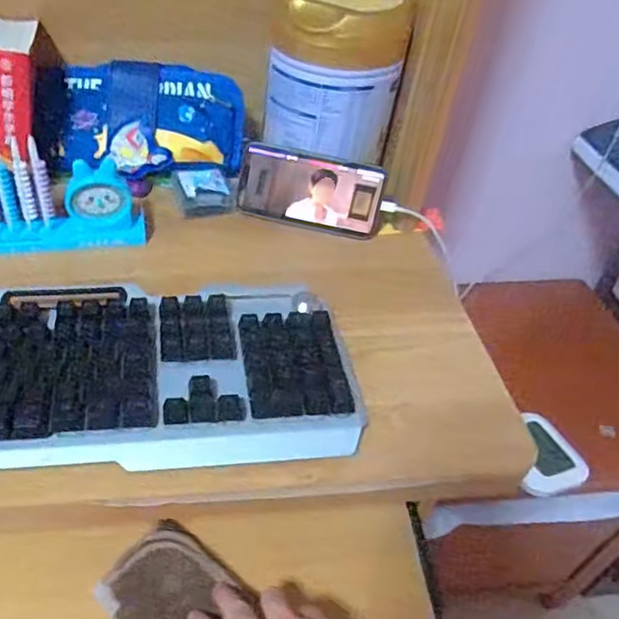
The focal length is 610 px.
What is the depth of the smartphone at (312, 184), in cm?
62.6
